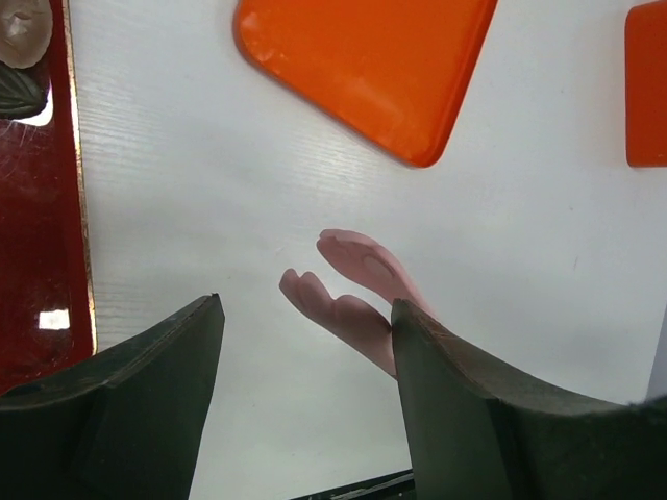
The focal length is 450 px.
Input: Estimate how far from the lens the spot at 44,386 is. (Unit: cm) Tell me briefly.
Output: Approximately 7.4 cm.
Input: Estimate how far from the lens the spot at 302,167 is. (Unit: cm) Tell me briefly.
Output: Approximately 30.3 cm.
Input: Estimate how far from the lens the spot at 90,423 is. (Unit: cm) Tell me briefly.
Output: Approximately 6.3 cm.
